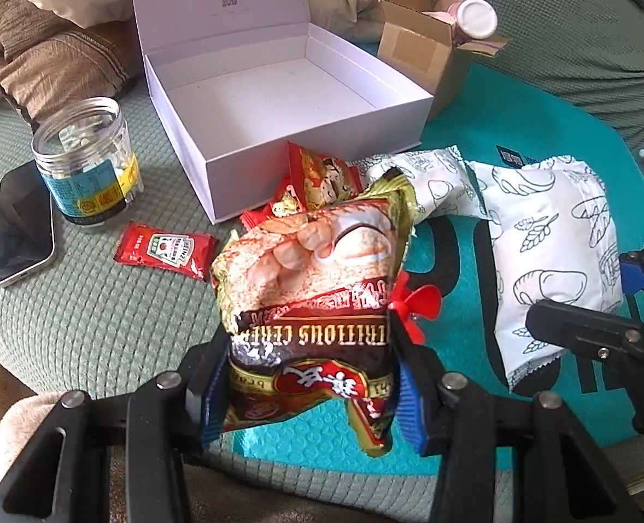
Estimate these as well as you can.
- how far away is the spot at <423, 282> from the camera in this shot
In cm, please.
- Approximately 24.3 cm.
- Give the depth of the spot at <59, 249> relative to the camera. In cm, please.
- Approximately 20.8 cm.
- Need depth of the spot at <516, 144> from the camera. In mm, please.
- Approximately 374 mm.
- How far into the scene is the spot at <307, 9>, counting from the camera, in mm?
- Approximately 348 mm.
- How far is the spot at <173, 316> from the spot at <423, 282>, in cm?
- Approximately 17.8 cm.
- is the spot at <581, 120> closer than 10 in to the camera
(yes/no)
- No.
